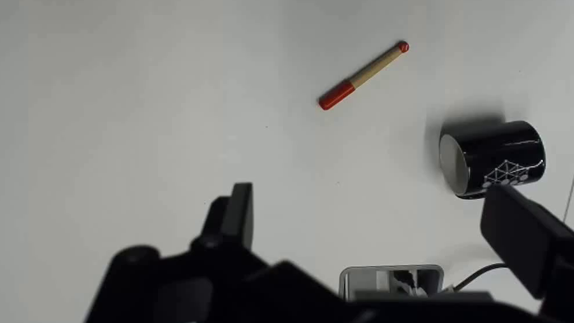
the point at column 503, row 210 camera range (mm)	147
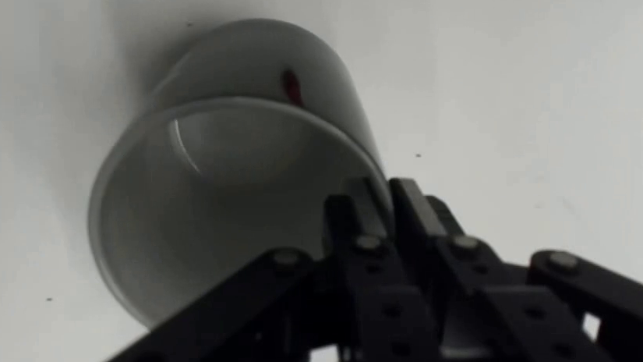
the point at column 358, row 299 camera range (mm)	104
